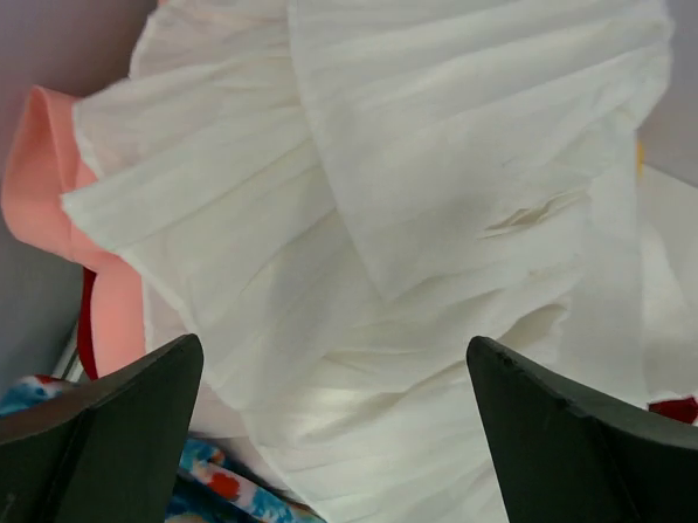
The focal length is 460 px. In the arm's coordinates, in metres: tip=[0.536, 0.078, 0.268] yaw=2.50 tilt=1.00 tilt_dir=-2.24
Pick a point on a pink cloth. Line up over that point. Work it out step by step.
Pink cloth: pixel (45, 176)
Going straight down, the gripper lands at: (334, 345)
Error right in the image ≈ -0.175 m
Error up in the image ≈ 0.099 m
Image right, in the arm's axes = (cos(yaw), sin(yaw)) = (cos(2.50), sin(2.50)) = (-0.801, 0.598)
Image up, in the arm's axes = (-sin(yaw), cos(yaw)) = (-0.598, -0.801)
Move = error right × image right + error up × image up = -0.175 × (-0.801, 0.598) + 0.099 × (-0.598, -0.801) = (0.081, -0.184) m
Target = tip + move = (0.536, 0.078) + (0.081, -0.184) = (0.617, -0.106) m
Length of the move = √(0.081² + (-0.184)²) = 0.201 m
Already lined up (within 0.02 m)? 0.201 ≥ 0.02, so no
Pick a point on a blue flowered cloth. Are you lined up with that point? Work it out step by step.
Blue flowered cloth: pixel (232, 515)
Going straight down, the gripper lands at: (334, 345)
Error right in the image ≈ -0.062 m
Error up in the image ≈ -0.110 m
Image right, in the arm's axes = (cos(yaw), sin(yaw)) = (cos(2.50), sin(2.50)) = (-0.801, 0.598)
Image up, in the arm's axes = (-sin(yaw), cos(yaw)) = (-0.598, -0.801)
Move = error right × image right + error up × image up = -0.062 × (-0.801, 0.598) + (-0.110) × (-0.598, -0.801) = (0.115, 0.051) m
Target = tip + move = (0.536, 0.078) + (0.115, 0.051) = (0.651, 0.129) m
Length of the move = √(0.115² + 0.051²) = 0.126 m
Lined up (within 0.02 m)? 0.126 ≥ 0.02, so no
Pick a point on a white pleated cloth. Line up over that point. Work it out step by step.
White pleated cloth: pixel (436, 176)
Going straight down, the gripper lands at: (334, 345)
Error right in the image ≈ 0.038 m
Error up in the image ≈ 0.066 m
Image right, in the arm's axes = (cos(yaw), sin(yaw)) = (cos(2.50), sin(2.50)) = (-0.801, 0.598)
Image up, in the arm's axes = (-sin(yaw), cos(yaw)) = (-0.598, -0.801)
Move = error right × image right + error up × image up = 0.038 × (-0.801, 0.598) + 0.066 × (-0.598, -0.801) = (-0.070, -0.030) m
Target = tip + move = (0.536, 0.078) + (-0.070, -0.030) = (0.466, 0.048) m
Length of the move = √((-0.070)² + (-0.030)²) = 0.076 m
Already lined up (within 0.02 m)? 0.076 ≥ 0.02, so no
